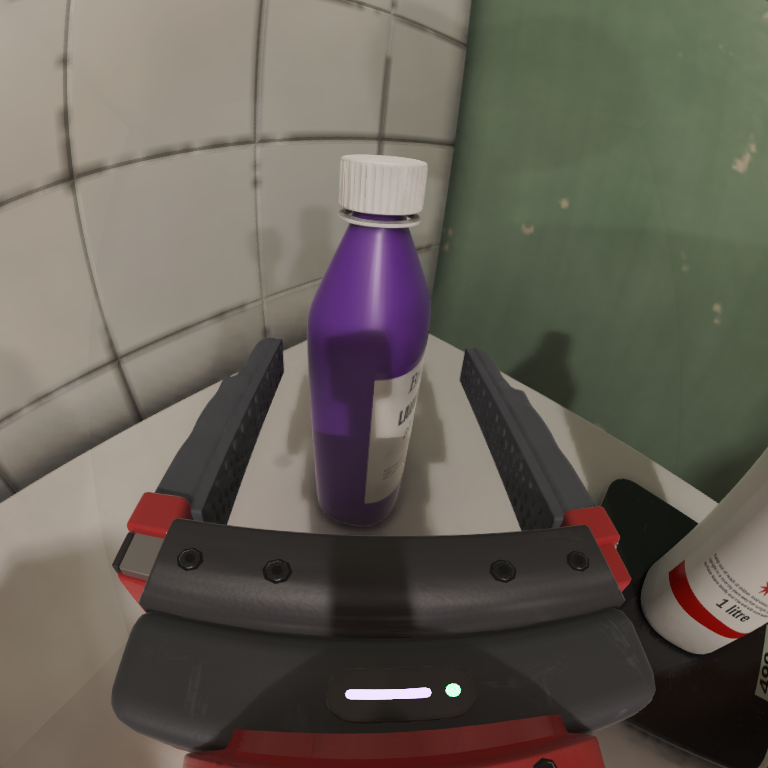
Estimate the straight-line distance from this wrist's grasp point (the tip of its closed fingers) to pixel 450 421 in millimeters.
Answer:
160

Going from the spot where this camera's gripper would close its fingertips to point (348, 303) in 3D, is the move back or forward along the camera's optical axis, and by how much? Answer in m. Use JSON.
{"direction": "back", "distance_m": 0.029}

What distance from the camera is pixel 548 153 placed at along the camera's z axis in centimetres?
36.1

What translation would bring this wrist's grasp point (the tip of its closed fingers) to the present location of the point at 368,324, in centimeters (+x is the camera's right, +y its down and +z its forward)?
(-0.1, -1.1, -2.8)

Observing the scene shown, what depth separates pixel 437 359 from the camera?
380mm

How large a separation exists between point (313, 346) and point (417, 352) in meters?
0.04

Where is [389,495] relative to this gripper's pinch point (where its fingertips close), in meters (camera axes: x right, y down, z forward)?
(0.008, 0.076, 0.045)

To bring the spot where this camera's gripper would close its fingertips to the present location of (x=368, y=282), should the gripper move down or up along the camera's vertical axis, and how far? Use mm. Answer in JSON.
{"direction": "up", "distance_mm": 27}

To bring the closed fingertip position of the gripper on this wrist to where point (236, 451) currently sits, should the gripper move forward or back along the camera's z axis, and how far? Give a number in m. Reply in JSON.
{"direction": "back", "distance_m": 0.067}

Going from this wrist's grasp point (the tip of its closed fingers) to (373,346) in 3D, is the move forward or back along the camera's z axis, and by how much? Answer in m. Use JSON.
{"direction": "back", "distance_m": 0.026}

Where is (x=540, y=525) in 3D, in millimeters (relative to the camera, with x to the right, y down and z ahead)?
(39, 36, 84)

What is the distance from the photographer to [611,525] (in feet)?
0.24

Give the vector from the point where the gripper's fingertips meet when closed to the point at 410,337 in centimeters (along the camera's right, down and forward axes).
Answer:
(1.5, -0.7, -2.1)

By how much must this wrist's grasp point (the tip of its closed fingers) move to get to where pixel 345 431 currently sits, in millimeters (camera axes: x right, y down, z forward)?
(-13, 33, 3)

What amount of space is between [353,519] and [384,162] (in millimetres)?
190

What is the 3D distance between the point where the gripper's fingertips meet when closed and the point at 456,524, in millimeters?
133

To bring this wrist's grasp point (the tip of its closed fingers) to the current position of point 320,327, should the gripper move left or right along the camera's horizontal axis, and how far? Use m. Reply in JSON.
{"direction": "left", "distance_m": 0.020}

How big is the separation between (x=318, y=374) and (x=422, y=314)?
0.05m

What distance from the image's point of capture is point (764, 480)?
0.329 feet

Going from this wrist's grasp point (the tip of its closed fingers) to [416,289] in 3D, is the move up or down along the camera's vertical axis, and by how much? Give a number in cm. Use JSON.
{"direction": "up", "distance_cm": 2.7}
